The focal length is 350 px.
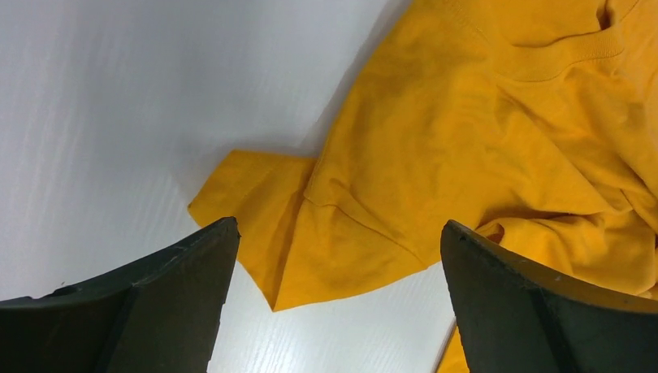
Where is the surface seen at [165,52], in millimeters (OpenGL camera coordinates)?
(-73, 60, -157)

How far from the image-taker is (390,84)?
0.191 meters

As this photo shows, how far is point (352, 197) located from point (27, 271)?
0.545 feet

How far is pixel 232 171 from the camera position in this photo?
18.3 centimetres

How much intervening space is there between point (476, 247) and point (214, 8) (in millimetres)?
147

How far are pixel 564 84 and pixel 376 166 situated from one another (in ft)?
0.464

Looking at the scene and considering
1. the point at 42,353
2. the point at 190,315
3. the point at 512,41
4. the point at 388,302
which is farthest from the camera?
the point at 388,302

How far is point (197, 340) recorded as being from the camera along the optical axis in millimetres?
110

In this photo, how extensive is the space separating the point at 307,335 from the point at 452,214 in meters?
0.126

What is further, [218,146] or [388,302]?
[388,302]

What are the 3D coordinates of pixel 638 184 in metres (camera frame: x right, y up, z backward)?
(0.215, 0.001, -0.237)

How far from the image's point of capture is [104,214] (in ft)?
0.563

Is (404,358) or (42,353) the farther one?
(404,358)

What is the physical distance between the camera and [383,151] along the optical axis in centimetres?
20.2

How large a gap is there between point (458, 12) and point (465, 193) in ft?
0.366

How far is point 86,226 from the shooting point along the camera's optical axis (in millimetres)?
171

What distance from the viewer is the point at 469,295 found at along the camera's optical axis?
115mm

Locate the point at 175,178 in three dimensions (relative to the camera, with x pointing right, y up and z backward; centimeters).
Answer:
(-7.6, 0.4, -17.6)

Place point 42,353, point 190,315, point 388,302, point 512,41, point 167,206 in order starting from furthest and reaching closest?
1. point 388,302
2. point 512,41
3. point 167,206
4. point 190,315
5. point 42,353

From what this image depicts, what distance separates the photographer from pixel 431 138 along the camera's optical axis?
0.686 ft

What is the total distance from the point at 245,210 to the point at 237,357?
103 millimetres

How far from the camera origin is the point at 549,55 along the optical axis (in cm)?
21.6

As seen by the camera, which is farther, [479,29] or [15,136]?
[479,29]
